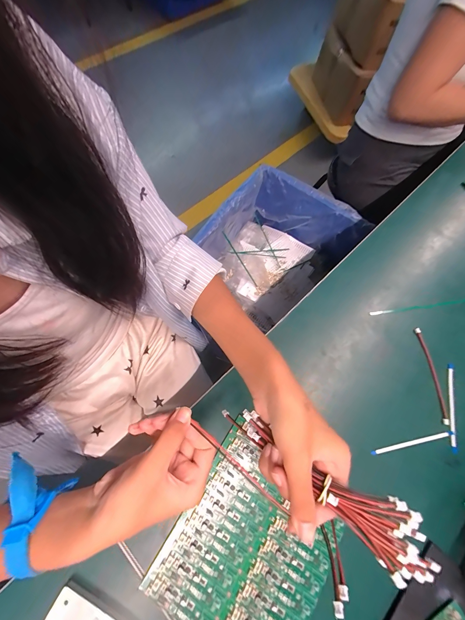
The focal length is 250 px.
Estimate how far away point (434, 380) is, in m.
0.36
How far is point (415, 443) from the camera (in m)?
0.33
